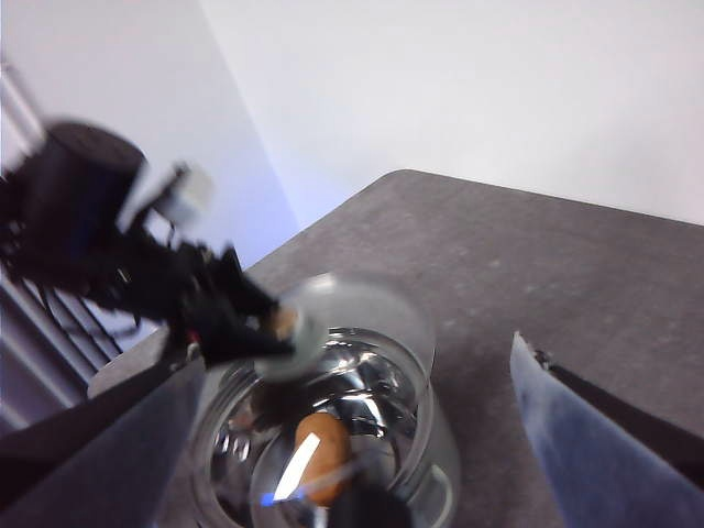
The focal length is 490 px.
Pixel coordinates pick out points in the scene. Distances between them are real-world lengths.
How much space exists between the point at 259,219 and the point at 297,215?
13.3cm

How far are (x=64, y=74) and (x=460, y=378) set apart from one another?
1.203m

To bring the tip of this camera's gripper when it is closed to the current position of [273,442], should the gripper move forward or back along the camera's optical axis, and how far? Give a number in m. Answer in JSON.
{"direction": "back", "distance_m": 0.052}

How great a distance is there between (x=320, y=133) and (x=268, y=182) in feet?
1.300

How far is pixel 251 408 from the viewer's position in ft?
1.708

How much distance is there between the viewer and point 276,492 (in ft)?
0.201

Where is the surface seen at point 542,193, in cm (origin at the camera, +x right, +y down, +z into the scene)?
(32.4, -12.4, 88.5)

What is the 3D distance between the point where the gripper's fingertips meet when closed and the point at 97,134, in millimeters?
278

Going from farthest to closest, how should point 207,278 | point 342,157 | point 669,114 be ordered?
point 342,157 → point 669,114 → point 207,278

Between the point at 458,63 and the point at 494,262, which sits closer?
the point at 494,262

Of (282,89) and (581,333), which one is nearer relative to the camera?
(581,333)

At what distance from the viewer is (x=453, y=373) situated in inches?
24.59

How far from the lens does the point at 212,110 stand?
1.458 m

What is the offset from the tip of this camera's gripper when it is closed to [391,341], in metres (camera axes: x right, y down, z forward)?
(0.031, 0.056, 0.377)

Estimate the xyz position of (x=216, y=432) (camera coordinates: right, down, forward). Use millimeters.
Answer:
(-143, 169, 492)

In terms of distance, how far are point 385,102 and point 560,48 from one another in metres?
0.412

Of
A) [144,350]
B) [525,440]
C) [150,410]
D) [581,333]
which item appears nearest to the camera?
[150,410]

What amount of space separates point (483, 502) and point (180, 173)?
0.401 metres

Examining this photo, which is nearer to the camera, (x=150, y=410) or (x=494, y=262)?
(x=150, y=410)

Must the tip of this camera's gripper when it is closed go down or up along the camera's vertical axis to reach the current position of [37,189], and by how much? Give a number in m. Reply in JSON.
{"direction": "up", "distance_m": 0.071}

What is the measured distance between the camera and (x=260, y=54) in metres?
1.306

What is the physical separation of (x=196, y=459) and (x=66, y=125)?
1.038 ft

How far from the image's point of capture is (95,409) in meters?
0.077

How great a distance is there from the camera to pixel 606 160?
0.761 metres

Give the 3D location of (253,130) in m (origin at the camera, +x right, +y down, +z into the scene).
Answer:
(-0.335, -0.413, 1.551)

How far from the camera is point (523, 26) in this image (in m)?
0.741

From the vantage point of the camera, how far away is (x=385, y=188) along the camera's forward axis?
1075mm
